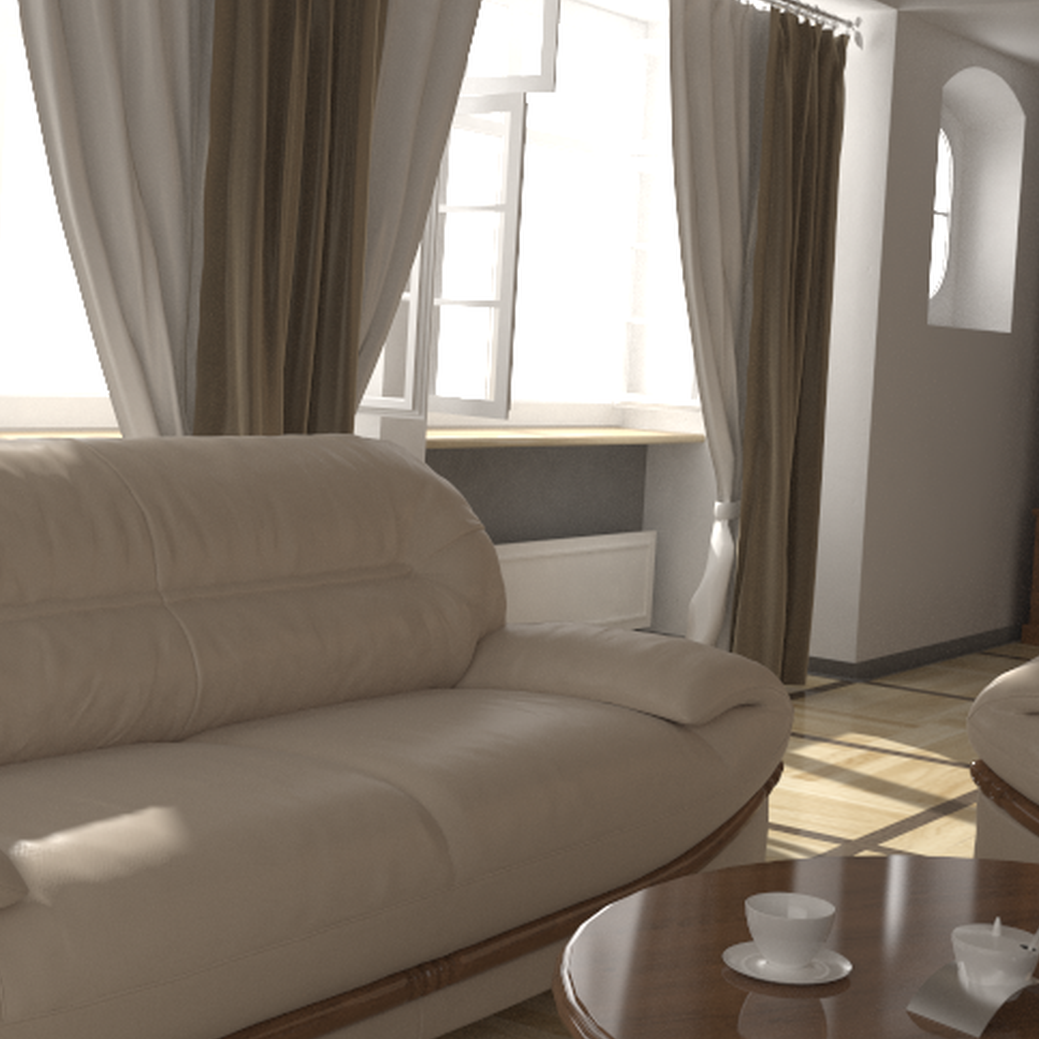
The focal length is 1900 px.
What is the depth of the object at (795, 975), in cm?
221.9
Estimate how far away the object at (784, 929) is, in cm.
222.3
